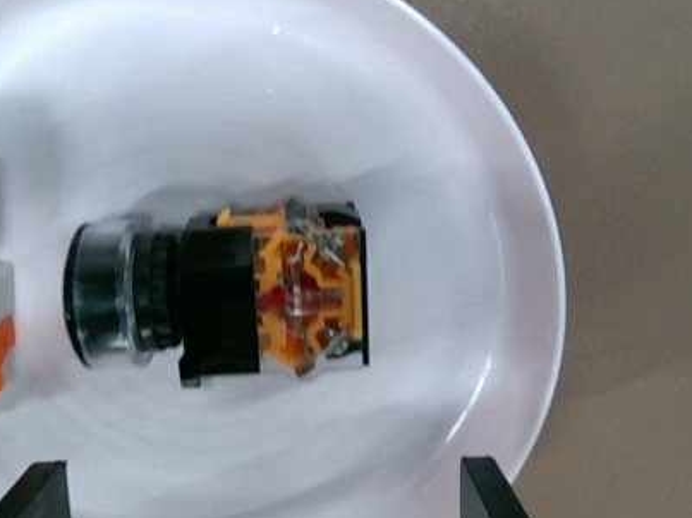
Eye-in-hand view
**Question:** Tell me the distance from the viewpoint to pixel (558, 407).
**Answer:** 19.2 cm

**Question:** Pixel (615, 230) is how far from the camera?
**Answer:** 17.7 cm

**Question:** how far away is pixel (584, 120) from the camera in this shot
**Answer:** 16.8 cm

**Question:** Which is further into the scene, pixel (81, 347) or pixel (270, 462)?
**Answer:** pixel (270, 462)

